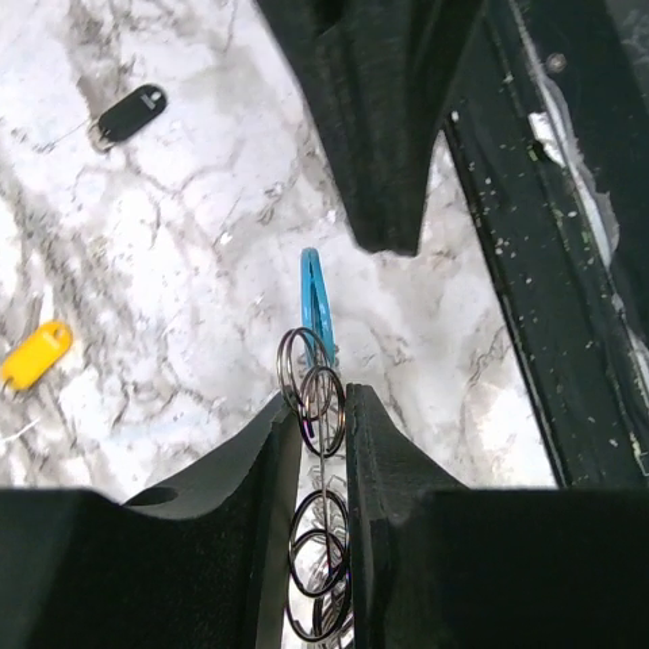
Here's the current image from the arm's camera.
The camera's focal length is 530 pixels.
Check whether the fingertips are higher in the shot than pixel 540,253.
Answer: No
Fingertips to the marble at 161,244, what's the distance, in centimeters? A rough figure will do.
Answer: 22 centimeters
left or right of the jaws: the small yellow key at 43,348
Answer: Left
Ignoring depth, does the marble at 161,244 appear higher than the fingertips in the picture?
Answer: Yes
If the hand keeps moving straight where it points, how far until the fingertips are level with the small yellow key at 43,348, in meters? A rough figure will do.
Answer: 0.12 meters
